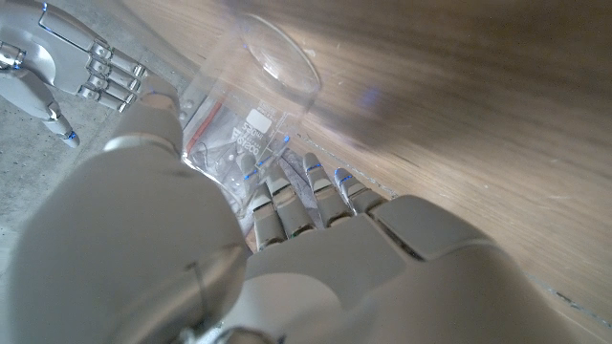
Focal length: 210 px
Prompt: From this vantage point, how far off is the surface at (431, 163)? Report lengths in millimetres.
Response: 139

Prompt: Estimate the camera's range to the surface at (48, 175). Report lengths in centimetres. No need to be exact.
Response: 69

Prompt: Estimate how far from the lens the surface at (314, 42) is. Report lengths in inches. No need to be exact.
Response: 4

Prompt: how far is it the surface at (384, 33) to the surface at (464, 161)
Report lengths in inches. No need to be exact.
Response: 3

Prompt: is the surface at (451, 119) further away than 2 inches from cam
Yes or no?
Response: Yes

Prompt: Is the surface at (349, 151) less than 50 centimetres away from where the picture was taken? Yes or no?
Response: Yes

